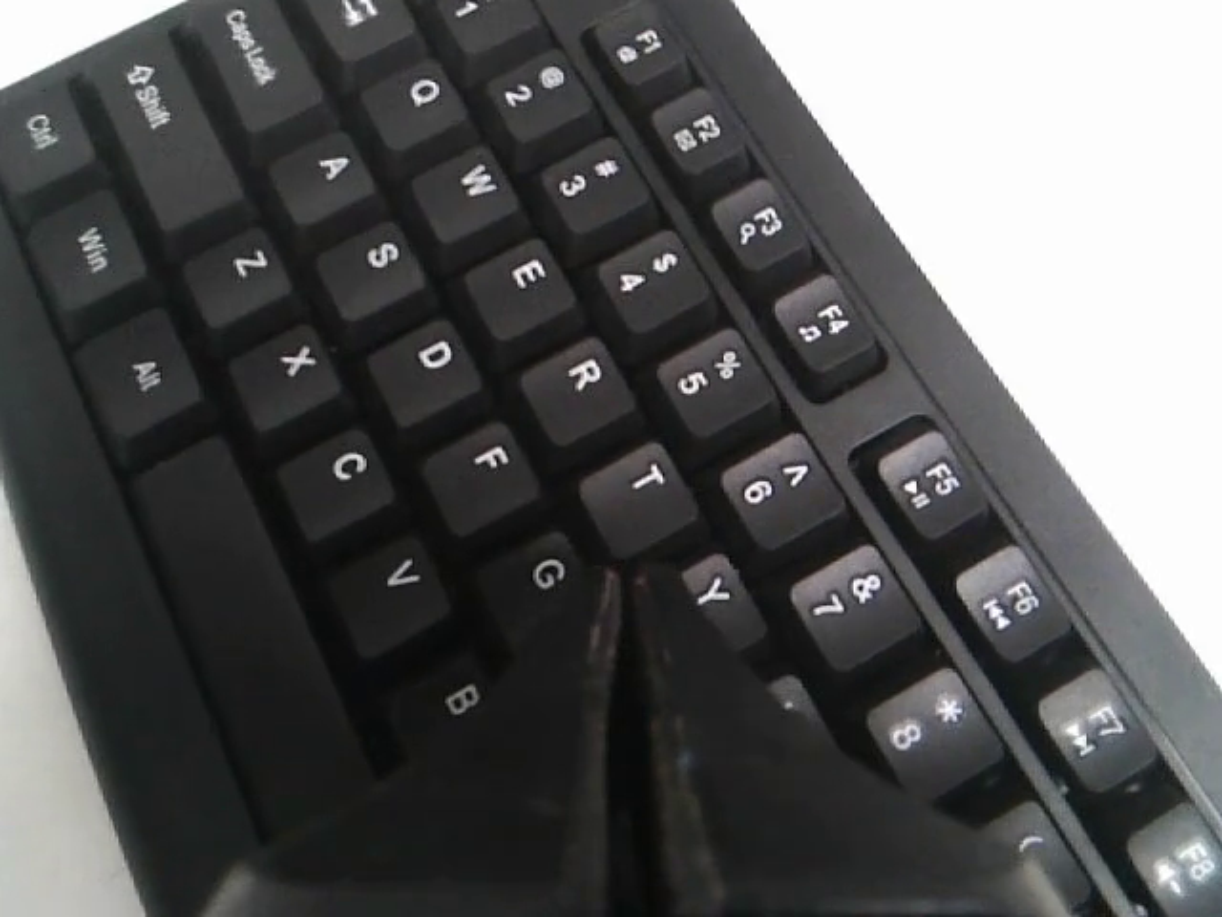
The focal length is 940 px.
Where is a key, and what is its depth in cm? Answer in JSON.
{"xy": [142, 386], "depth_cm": 14.6}
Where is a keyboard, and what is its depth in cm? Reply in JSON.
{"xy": [422, 310], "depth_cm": 14.8}
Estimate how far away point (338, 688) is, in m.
0.13
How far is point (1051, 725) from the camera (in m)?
0.12
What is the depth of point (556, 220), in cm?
15.0
